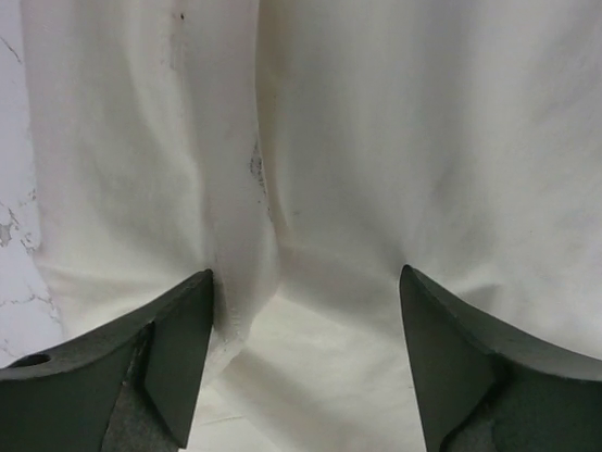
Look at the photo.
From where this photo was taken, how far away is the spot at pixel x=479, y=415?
7.8 centimetres

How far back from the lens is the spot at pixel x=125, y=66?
12.8 centimetres

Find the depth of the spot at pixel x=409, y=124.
12.6 centimetres

